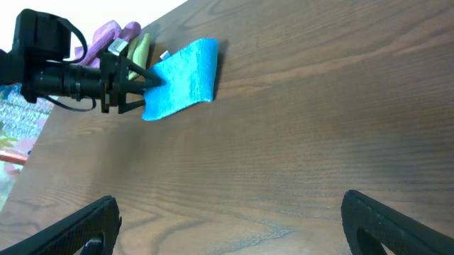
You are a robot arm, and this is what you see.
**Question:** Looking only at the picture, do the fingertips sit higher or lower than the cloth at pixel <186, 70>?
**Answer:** Lower.

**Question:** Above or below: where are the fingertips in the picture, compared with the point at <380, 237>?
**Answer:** Above.

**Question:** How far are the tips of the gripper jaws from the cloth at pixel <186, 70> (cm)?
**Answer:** Approximately 32.6 centimeters.

